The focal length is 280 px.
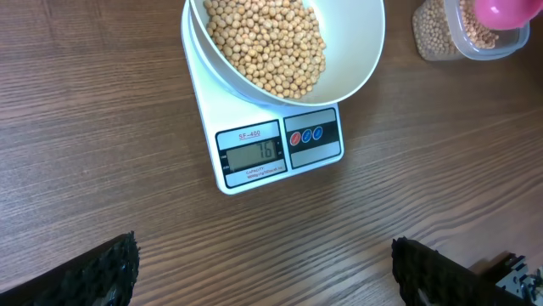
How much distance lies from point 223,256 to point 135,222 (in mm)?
88

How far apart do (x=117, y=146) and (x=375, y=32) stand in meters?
0.246

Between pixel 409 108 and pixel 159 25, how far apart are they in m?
0.328

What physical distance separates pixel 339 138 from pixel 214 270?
19.2cm

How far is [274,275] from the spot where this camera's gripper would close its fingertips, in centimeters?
21.8

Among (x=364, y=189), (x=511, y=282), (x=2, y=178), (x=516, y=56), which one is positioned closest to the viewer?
(x=2, y=178)

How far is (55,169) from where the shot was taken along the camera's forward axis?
222 millimetres

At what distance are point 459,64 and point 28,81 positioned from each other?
0.543 metres

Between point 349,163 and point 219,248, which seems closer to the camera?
point 219,248

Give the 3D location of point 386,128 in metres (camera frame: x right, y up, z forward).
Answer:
(0.150, 0.033, 0.364)

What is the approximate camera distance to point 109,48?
242 mm

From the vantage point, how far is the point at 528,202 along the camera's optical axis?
19.20 inches

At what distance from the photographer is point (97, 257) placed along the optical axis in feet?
0.237

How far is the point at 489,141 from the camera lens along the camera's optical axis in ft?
1.486

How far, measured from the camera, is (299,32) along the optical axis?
25.9 centimetres

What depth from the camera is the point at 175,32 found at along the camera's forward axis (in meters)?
0.265

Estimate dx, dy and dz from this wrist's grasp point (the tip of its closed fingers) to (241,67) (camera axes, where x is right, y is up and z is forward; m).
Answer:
(-0.026, 0.107, 0.141)

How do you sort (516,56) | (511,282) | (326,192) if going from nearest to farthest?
(326,192) → (511,282) → (516,56)

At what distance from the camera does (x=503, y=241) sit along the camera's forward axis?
0.452 metres

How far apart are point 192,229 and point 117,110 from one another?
12.7cm

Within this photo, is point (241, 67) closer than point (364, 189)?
Yes

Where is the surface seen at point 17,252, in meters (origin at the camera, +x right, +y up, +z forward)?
(-0.196, -0.076, 0.210)

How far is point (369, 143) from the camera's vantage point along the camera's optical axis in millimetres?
351

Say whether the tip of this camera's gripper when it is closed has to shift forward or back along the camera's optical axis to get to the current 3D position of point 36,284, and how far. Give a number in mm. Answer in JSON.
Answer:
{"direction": "back", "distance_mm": 37}

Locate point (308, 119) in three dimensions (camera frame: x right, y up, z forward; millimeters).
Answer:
(38, 36, 295)

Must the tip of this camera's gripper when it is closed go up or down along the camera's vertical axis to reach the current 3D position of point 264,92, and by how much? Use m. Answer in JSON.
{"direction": "up", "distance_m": 0.075}
